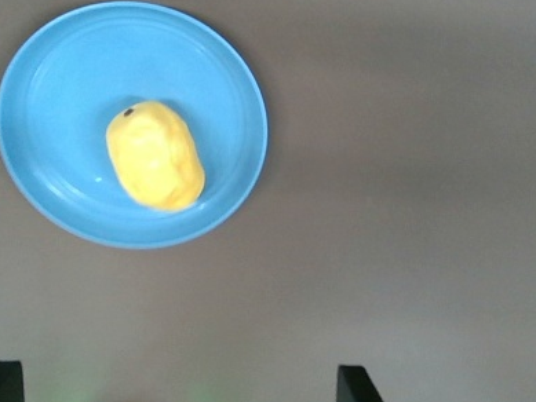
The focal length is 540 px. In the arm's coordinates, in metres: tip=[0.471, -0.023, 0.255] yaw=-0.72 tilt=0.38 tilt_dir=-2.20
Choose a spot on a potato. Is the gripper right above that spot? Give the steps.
Potato: at (152, 157)
Going straight down, the gripper lands at: (188, 98)
Offset right in the picture: about -0.025 m
Offset up in the picture: about -0.029 m
Picture right, in the arm's axes = (cos(yaw), sin(yaw)) = (cos(-0.72), sin(-0.72)) = (0.752, -0.659)
Picture up, in the arm's axes = (-sin(yaw), cos(yaw)) = (0.659, 0.752)
Move = offset right * picture right + offset up * picture up = -0.025 * (0.752, -0.659) + (-0.029) * (0.659, 0.752) = (-0.038, -0.005) m
Goal = tip + move = (0.471, -0.023) + (-0.038, -0.005) = (0.433, -0.028) m
Distance to move = sqrt((-0.038)^2 + (-0.005)^2) = 0.038 m
Lined up (within 0.02 m)? 0.038 >= 0.02, so no
